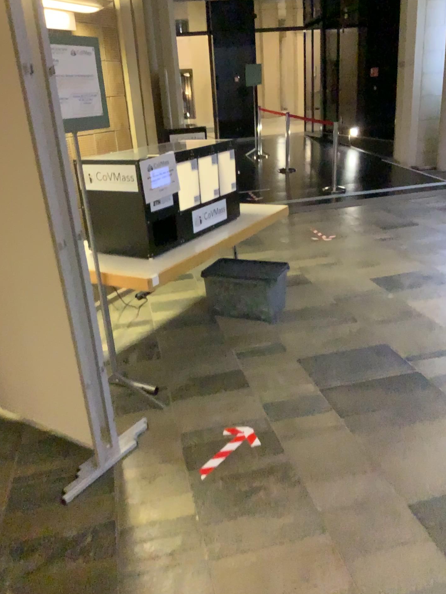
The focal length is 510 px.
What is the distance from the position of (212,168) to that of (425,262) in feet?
7.66

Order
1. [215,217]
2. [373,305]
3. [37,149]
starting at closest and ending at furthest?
[37,149] < [215,217] < [373,305]

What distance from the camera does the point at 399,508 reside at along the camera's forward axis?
194 centimetres

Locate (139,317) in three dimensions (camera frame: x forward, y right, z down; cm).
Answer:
(382, -63, 15)

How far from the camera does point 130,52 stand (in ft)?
13.1

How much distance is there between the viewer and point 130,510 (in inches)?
79.4

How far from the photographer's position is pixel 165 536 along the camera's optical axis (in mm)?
1889

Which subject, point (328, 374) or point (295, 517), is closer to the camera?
point (295, 517)

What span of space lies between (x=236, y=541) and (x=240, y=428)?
2.22ft

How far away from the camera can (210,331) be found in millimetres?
3516

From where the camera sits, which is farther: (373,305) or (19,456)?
(373,305)

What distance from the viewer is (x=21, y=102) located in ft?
5.80

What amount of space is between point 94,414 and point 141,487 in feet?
1.21

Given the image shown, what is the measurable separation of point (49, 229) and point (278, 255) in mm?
3326

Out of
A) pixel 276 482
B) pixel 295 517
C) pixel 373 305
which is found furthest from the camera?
pixel 373 305

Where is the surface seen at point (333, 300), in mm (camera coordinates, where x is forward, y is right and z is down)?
(3846, 840, 27)

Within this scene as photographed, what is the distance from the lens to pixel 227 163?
3.31 m

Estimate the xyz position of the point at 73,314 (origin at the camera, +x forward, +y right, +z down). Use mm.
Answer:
(2043, -605, 72)

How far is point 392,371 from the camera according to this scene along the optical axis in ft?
9.39

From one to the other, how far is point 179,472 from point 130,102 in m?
3.05

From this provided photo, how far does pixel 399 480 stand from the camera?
2.07 meters

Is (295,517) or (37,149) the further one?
(295,517)

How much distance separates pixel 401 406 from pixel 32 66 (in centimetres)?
221
